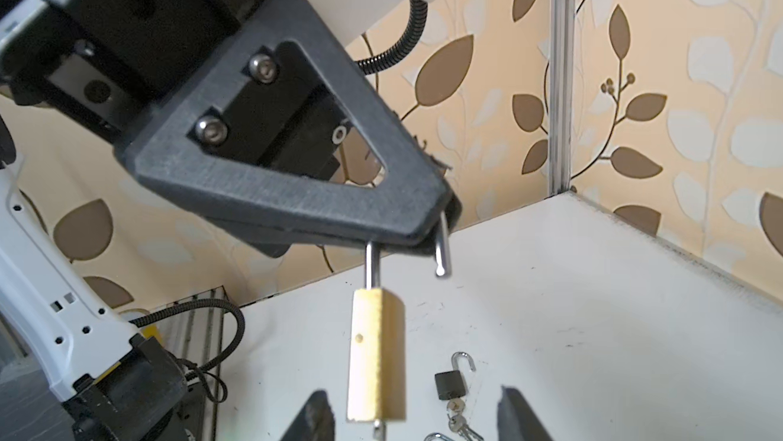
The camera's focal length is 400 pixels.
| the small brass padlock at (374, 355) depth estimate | 81 millimetres |
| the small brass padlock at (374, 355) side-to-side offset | left by 8 millimetres |
